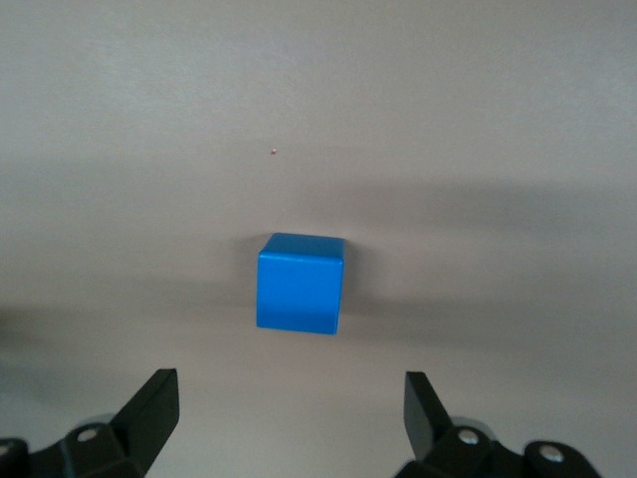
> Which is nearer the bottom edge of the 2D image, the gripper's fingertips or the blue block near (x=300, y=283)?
the gripper's fingertips
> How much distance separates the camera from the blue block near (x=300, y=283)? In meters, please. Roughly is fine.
0.23 m
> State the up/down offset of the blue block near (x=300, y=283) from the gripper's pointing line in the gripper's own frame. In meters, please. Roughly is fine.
up 0.03 m
